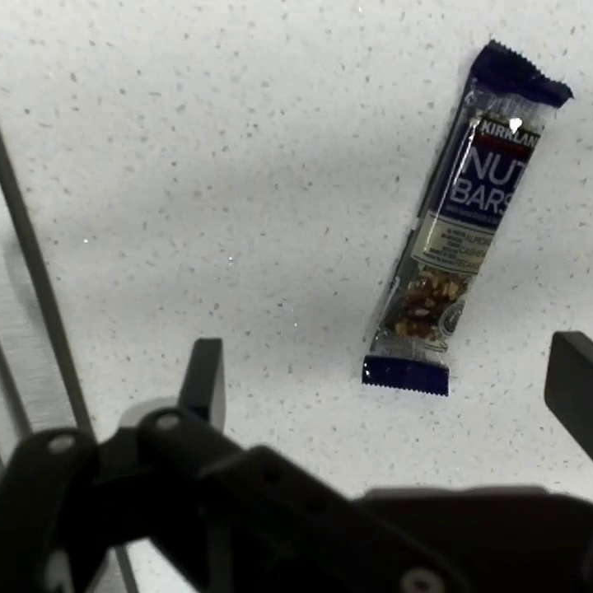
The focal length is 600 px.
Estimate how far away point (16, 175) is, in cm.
25.8
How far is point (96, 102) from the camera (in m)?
0.250
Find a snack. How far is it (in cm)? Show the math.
Position in the image: (514, 97)
Edge pixels: (394, 386), (529, 62)
Size in pixels = √((529 - 394)² + (386 - 62)²) = 351 px
Real size ≈ 16.4 cm
Distance = focal length × real size / size in pixels = 600 × 16.4 / 351 = 28.0 cm
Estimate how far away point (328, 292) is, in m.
0.297
